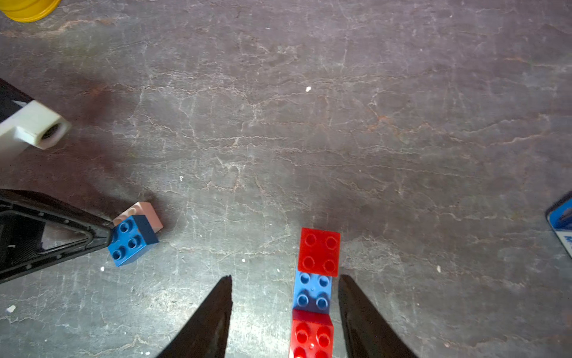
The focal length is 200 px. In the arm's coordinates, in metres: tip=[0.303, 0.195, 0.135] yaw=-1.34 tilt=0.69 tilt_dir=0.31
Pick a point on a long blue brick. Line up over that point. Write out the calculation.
Long blue brick: pixel (312, 293)
Going straight down, the gripper lands at: (290, 254)
Gap right in the picture: about 0.020 m
Gap up in the picture: about -0.024 m
Picture right, in the arm's axes = (cos(yaw), sin(yaw)) = (cos(-1.34), sin(-1.34)) = (0.229, -0.973)
Picture up, in the arm's axes = (-sin(yaw), cos(yaw)) = (0.973, 0.229)
Move = gap right * picture right + gap up * picture up = 0.020 * (0.229, -0.973) + (-0.024) * (0.973, 0.229) = (-0.019, -0.025) m
Goal = tip + move = (0.303, 0.195) + (-0.019, -0.025) = (0.284, 0.170) m
Distance to move = sqrt((-0.019)^2 + (-0.025)^2) = 0.031 m
Lined up before the move (within 0.02 m)? 0.031 >= 0.02, so no
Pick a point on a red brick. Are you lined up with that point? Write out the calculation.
Red brick: pixel (318, 251)
Going straight down, the gripper lands at: (290, 254)
Gap right in the picture: about 0.024 m
Gap up in the picture: about 0.009 m
Picture right, in the arm's axes = (cos(yaw), sin(yaw)) = (cos(-1.34), sin(-1.34)) = (0.229, -0.973)
Picture up, in the arm's axes = (-sin(yaw), cos(yaw)) = (0.973, 0.229)
Move = gap right * picture right + gap up * picture up = 0.024 * (0.229, -0.973) + 0.009 * (0.973, 0.229) = (0.014, -0.021) m
Goal = tip + move = (0.303, 0.195) + (0.014, -0.021) = (0.317, 0.174) m
Distance to move = sqrt(0.014^2 + (-0.021)^2) = 0.025 m
Lined up (within 0.02 m)? 0.025 >= 0.02, so no
